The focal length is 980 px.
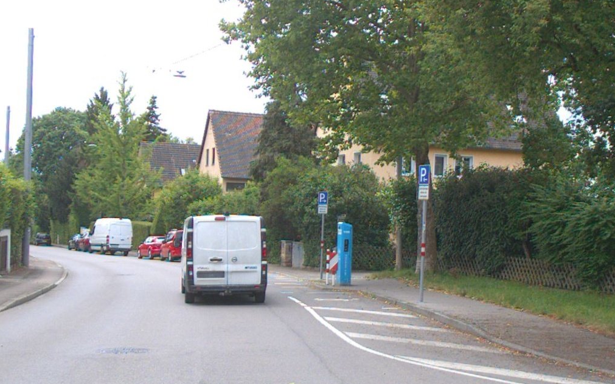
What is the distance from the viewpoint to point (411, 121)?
28786 mm

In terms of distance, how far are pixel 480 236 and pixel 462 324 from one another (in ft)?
46.8

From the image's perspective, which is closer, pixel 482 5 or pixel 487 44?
pixel 487 44

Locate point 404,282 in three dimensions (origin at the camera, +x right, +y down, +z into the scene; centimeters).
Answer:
(291, 259, 2957)

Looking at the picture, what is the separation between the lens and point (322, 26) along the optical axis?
29.5m

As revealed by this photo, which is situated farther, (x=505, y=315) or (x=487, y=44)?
(x=505, y=315)

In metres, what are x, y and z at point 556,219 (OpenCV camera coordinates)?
(7.05, 0.74, 27.87)

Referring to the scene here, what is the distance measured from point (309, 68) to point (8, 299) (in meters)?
11.5

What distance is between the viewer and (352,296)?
25391 mm

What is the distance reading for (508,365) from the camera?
12450 millimetres

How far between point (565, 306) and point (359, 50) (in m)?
13.6

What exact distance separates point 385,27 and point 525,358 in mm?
18079

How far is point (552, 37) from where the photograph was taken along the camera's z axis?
14837mm

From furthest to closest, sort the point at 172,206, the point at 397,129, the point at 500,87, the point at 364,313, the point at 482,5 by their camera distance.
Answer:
the point at 172,206 > the point at 397,129 > the point at 364,313 > the point at 500,87 > the point at 482,5

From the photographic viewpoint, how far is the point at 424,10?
47.8 ft

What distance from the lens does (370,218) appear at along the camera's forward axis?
4267cm

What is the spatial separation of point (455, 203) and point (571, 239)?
6186 mm

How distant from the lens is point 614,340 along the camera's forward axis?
15032 mm

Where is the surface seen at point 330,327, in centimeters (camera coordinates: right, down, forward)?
(40, 224, 1688)

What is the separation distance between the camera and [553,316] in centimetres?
1873

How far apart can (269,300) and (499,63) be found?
10.2 m

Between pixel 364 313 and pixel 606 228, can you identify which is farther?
pixel 606 228

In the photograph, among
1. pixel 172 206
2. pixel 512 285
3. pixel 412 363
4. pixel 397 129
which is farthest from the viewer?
pixel 172 206
